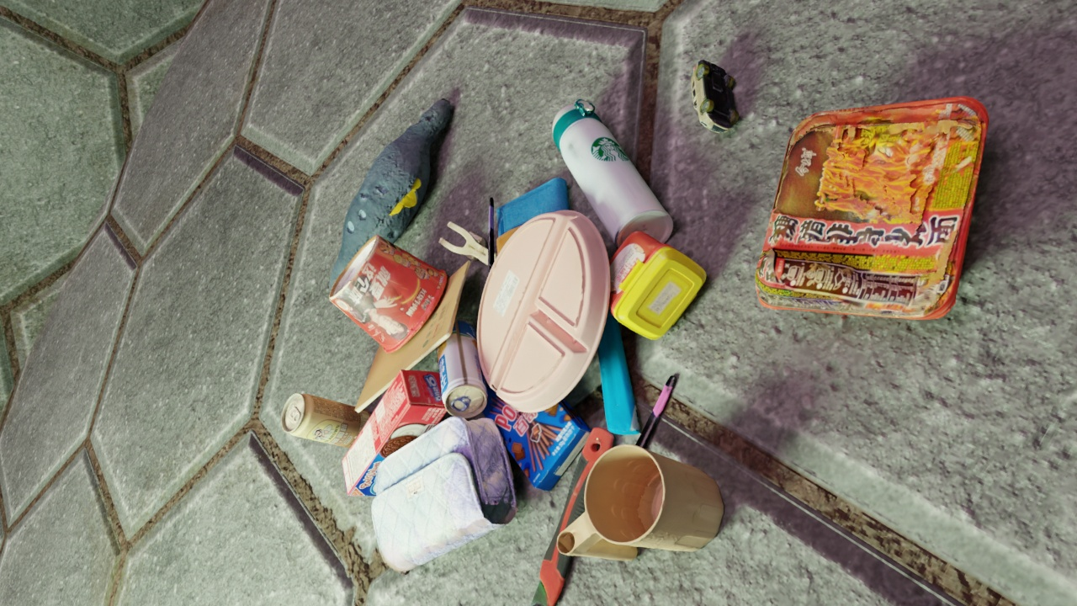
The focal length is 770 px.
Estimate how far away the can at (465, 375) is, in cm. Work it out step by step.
Edges: (455, 323), (474, 417)
Real size across the line of sight ≈ 11.6 cm
Apparent size = sqrt((474 - 455)^2 + (417 - 323)^2) = 96 px
Distance from the camera = focal length * real size / apparent size = 770 * 11.6 / 96 = 93.0 cm
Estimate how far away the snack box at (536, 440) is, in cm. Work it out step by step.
Edges: (489, 391), (570, 464)
Real size across the line of sight ≈ 12.4 cm
Apparent size = sqrt((570 - 489)^2 + (464 - 391)^2) = 109 px
Distance from the camera = focal length * real size / apparent size = 770 * 12.4 / 109 = 87.6 cm
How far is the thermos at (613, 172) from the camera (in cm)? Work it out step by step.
Edges: (567, 105), (661, 242)
Real size across the line of sight ≈ 19.1 cm
Apparent size = sqrt((661 - 567)^2 + (242 - 105)^2) = 166 px
Distance from the camera = focal length * real size / apparent size = 770 * 19.1 / 166 = 88.6 cm
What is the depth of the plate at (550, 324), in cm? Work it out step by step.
Edges: (568, 210), (517, 410)
Real size across the line of sight ≈ 22.8 cm
Apparent size = sqrt((568 - 517)^2 + (410 - 210)^2) = 206 px
Distance from the camera = focal length * real size / apparent size = 770 * 22.8 / 206 = 85.2 cm
